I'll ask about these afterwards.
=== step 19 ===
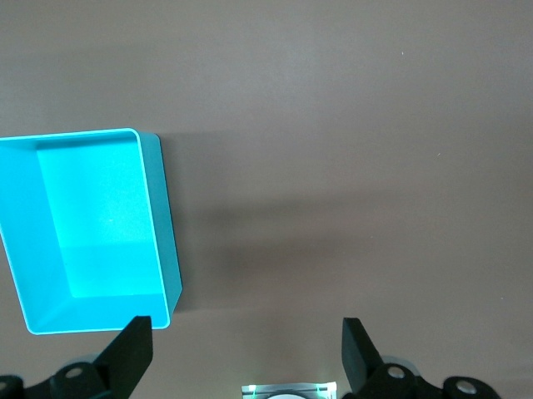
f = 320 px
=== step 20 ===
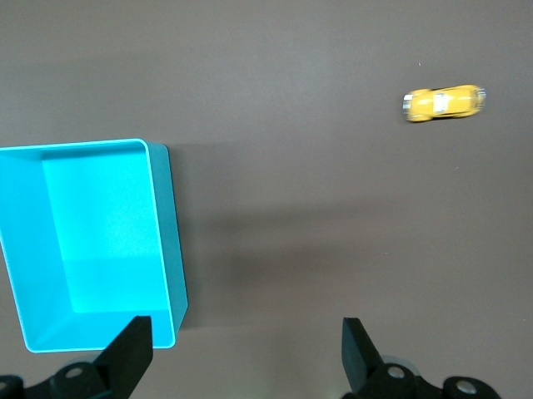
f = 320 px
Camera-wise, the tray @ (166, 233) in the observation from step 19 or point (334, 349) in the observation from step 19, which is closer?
Between the tray @ (166, 233) in the observation from step 19 and point (334, 349) in the observation from step 19, the one more in the foreground is the tray @ (166, 233) in the observation from step 19.

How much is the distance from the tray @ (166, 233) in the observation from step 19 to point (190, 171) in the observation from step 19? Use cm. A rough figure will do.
The vector from the tray @ (166, 233) in the observation from step 19 to point (190, 171) in the observation from step 19 has a length of 11 cm.

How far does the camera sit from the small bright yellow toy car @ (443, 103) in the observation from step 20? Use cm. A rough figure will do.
The small bright yellow toy car @ (443, 103) in the observation from step 20 sits 50 cm from the camera.

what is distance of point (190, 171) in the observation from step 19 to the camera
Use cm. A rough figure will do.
From where the picture was taken, point (190, 171) in the observation from step 19 is about 56 cm away.

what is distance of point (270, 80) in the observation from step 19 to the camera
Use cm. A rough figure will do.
The range from the camera to point (270, 80) in the observation from step 19 is 52 cm.

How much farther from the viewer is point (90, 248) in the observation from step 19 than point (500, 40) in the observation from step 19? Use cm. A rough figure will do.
The camera's distance to point (90, 248) in the observation from step 19 is greater than its distance to point (500, 40) in the observation from step 19 by 10 cm.

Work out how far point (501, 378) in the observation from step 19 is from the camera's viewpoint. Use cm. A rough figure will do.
Along the camera's viewing axis, point (501, 378) in the observation from step 19 is 65 cm out.

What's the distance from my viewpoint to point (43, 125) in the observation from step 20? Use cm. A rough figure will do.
Point (43, 125) in the observation from step 20 is at a depth of 54 cm.

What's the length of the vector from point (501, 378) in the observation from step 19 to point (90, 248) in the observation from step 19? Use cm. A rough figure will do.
From point (501, 378) in the observation from step 19 to point (90, 248) in the observation from step 19 it is 85 cm.

